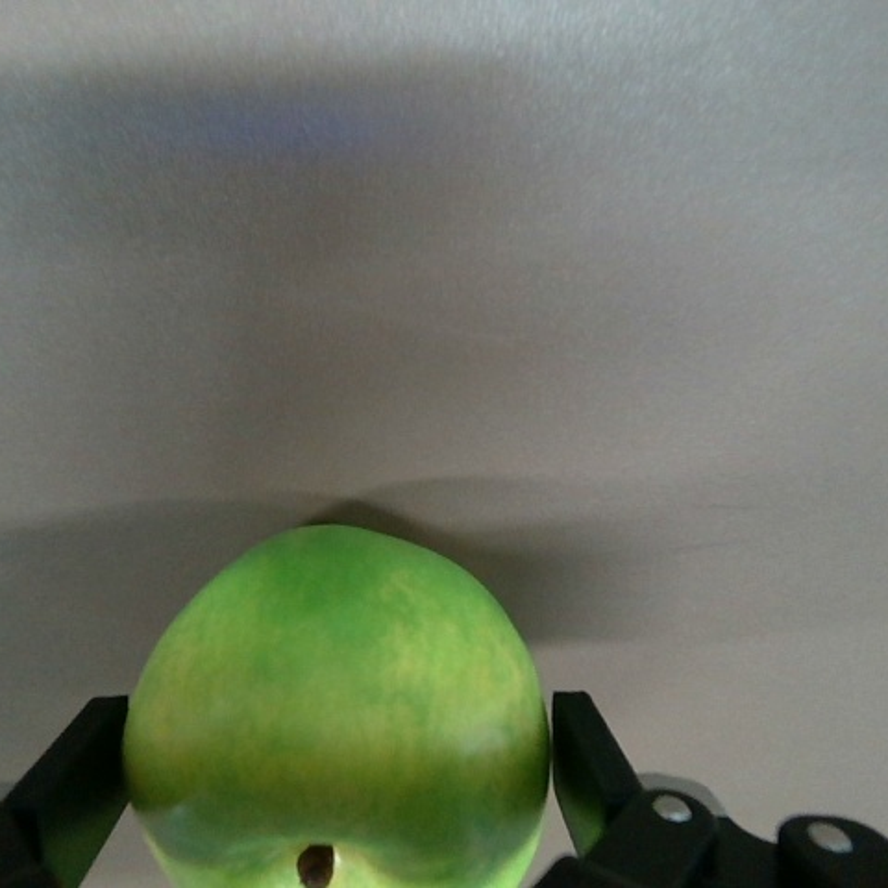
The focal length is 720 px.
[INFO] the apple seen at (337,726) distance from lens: 11.1 cm.
